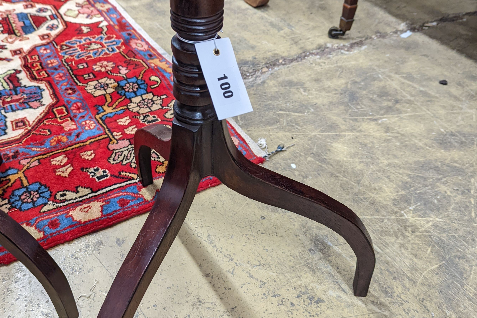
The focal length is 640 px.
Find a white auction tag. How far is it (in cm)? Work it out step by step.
Position in the image: (223, 77)
Edges: (209, 39), (236, 114)
Size in the image = sqrt((236 - 209)^2 + (114 - 39)^2) = 80 px
Actual size ≈ 8.0 cm
Depth = focal length * actual size / size in the image = 640 * 8.0 / 80 = 64.0 cm
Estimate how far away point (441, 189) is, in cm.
95.5
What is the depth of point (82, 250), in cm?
86.6
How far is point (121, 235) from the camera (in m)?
0.89
